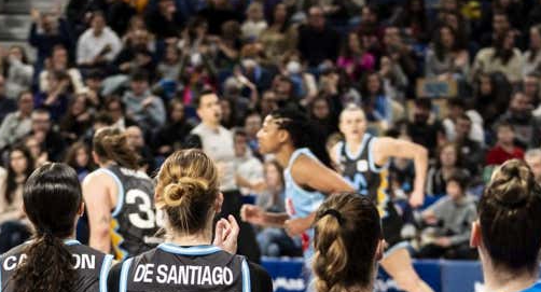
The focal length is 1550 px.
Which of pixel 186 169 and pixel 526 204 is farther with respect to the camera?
pixel 186 169

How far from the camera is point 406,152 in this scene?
12.6 meters

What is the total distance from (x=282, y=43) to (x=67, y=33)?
3047 millimetres

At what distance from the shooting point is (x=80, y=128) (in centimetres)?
1838

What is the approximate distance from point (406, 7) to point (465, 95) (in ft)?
6.19

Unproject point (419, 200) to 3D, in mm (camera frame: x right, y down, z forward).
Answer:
(1301, 479, 13515)

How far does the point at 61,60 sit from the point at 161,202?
14.8m

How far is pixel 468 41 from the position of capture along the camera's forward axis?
19.3 metres

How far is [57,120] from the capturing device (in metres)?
19.2

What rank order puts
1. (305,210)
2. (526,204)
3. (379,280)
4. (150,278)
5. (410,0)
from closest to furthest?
(526,204) < (150,278) < (305,210) < (379,280) < (410,0)

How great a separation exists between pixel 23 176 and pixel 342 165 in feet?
19.7

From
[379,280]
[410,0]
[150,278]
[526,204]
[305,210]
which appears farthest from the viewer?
[410,0]

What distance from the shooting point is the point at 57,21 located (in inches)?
818

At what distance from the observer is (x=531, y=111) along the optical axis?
17.7 metres

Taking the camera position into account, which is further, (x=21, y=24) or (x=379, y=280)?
(x=21, y=24)

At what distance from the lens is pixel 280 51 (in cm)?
1977

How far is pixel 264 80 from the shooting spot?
62.4 feet

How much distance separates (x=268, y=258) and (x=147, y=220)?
269 inches

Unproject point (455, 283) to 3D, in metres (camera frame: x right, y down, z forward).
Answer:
(1.87, 1.40, 15.66)

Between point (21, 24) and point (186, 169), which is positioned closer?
point (186, 169)

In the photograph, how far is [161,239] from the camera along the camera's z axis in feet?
30.4

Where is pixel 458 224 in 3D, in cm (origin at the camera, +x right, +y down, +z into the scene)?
(199, 83, 1640)

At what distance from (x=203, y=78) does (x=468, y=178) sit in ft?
13.3
